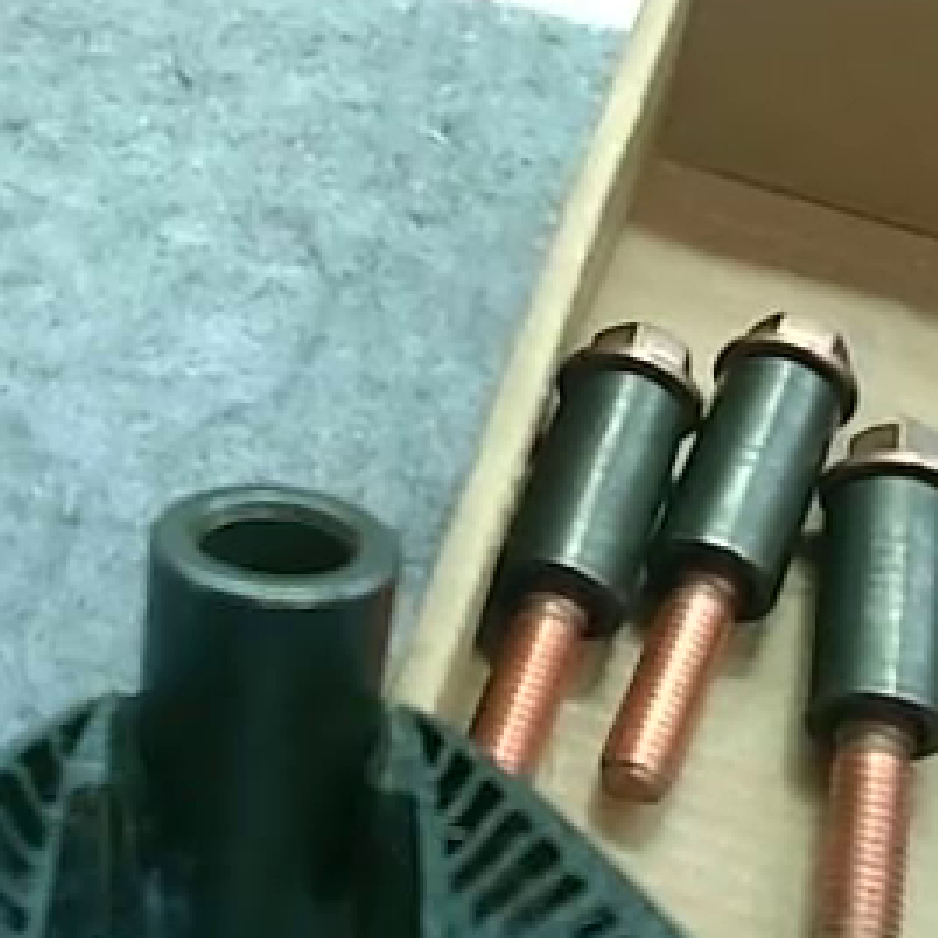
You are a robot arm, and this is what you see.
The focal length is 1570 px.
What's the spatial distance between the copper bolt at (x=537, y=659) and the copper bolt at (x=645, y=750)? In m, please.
~0.017 m.

